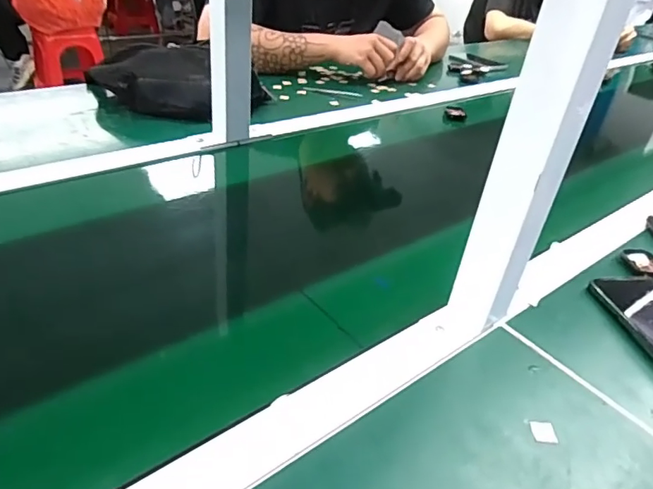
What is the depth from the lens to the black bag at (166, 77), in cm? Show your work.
Opposite edges: (87, 82), (260, 82)
Real span across the line of sight ≈ 27.7 cm
Span in pixels = 260 − 87 = 173 px
Focal length ≈ 500 px
Depth = focal length × real span / span in pixels = 500 × 27.7 / 173 = 80.1 cm
